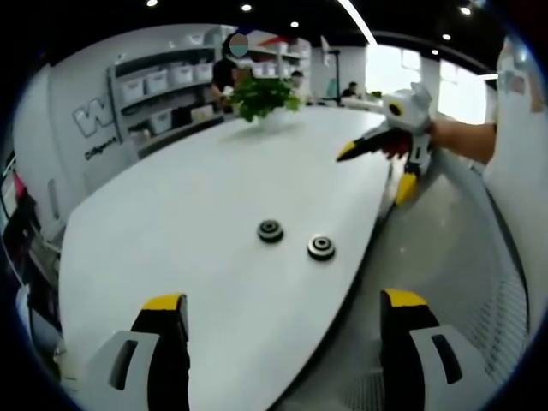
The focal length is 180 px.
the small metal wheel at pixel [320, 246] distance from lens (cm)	27.0
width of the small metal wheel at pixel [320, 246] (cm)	4.1
